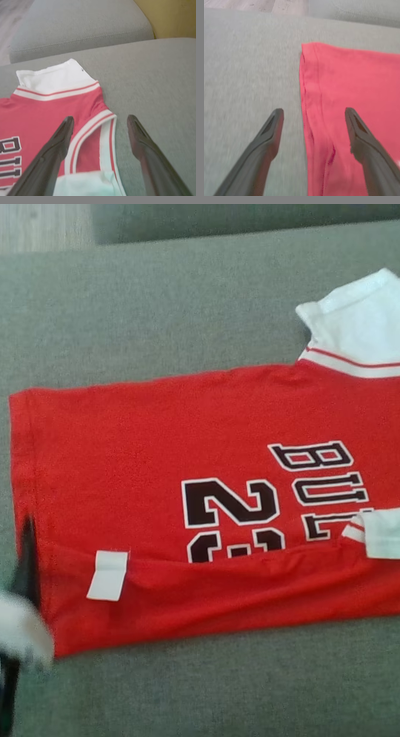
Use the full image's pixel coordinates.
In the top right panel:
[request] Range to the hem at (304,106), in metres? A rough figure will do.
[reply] The camera is 0.16 m from the hem at (304,106).
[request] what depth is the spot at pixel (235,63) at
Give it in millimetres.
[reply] It's about 197 mm away.
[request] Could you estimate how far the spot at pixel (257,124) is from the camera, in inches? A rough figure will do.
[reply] Around 6 in.
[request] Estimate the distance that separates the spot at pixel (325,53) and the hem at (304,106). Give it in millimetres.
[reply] Just about 93 mm.
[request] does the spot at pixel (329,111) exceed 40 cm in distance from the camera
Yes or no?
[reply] no
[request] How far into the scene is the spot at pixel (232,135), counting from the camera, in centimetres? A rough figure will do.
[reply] 14 cm from the camera.
